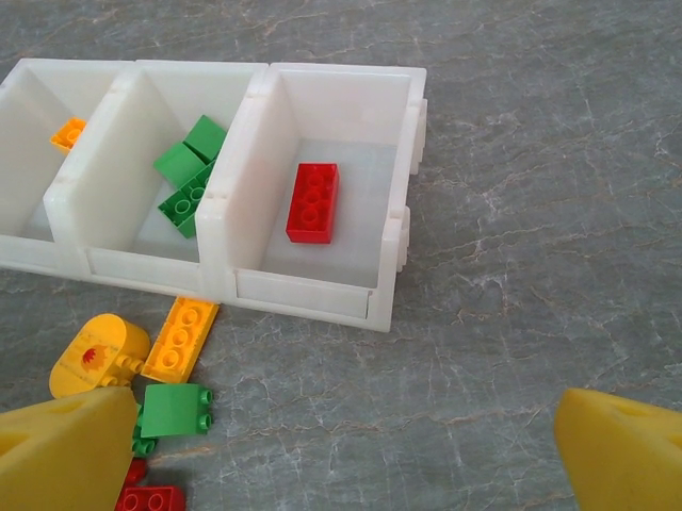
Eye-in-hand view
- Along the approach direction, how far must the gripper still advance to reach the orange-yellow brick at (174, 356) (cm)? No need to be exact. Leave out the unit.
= 17
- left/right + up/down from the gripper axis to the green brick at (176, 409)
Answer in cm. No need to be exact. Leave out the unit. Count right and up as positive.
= [-11, -14]
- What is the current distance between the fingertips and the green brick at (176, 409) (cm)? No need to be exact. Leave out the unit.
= 21
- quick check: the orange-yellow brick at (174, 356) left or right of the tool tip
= left
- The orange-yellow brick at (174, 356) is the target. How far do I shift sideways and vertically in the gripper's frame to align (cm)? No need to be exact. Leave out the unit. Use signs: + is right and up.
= [-12, -13]
